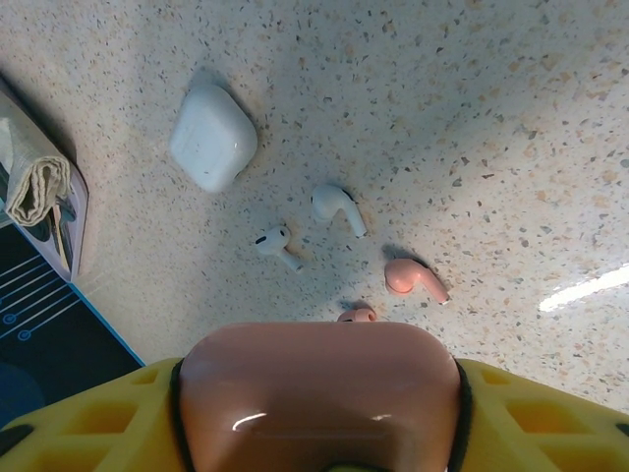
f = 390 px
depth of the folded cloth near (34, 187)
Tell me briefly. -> The folded cloth near (34, 187) sits about 0.319 metres away.
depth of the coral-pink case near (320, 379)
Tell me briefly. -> The coral-pink case near (320, 379) sits about 0.069 metres away.
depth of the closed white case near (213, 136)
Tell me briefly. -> The closed white case near (213, 136) sits about 0.191 metres away.
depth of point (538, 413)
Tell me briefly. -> Point (538, 413) sits about 0.070 metres away.
